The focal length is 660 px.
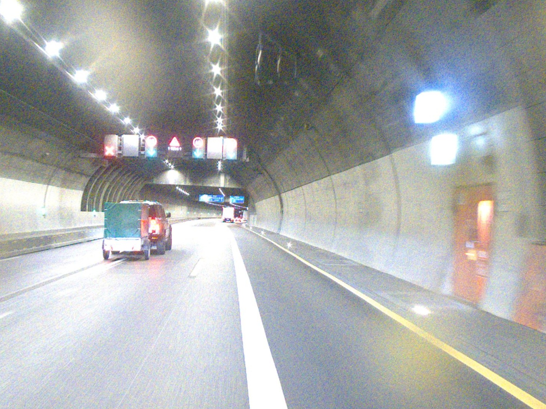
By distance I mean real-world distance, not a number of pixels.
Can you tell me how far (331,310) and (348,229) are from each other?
45.7 ft

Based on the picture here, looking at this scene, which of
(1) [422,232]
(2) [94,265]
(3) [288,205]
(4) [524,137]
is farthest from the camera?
(3) [288,205]

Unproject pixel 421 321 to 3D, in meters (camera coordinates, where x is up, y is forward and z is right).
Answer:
(-1.58, 9.37, 2.10)

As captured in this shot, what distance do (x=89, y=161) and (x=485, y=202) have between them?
4427 cm

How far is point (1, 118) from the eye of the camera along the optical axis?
98.7 feet

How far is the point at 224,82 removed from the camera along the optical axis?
29584mm

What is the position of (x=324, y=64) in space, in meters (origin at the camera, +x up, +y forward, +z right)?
(3.60, 17.84, 1.40)

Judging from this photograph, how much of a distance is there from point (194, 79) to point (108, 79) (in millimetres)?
4464

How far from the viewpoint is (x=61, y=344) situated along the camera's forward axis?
744cm

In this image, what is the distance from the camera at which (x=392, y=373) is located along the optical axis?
631 cm

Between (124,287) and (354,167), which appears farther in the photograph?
(354,167)

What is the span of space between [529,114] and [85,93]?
93.6 feet

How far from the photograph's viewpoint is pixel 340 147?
2281cm

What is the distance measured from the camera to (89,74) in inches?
1230

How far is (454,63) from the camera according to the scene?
1108 cm

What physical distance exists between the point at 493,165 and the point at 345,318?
3.67 m

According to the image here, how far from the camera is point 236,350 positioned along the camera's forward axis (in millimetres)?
7255

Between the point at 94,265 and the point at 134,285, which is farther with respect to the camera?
the point at 94,265

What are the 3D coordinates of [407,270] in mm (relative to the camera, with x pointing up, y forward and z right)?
(-1499, 15651, 3183)

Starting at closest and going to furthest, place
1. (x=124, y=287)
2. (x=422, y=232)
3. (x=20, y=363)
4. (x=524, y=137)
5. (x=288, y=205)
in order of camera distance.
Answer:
(x=20, y=363), (x=524, y=137), (x=124, y=287), (x=422, y=232), (x=288, y=205)

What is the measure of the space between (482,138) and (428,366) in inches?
220

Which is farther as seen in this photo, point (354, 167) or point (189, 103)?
point (189, 103)

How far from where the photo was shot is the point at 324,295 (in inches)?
480
